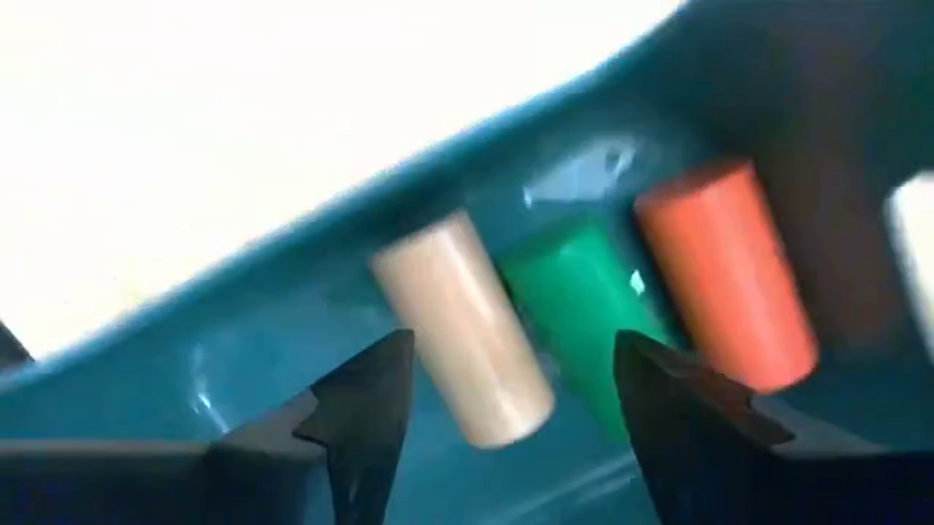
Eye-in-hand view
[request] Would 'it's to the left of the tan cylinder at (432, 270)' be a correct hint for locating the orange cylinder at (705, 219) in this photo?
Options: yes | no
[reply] no
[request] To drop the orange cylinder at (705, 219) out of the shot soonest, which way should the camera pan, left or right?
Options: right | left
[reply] left
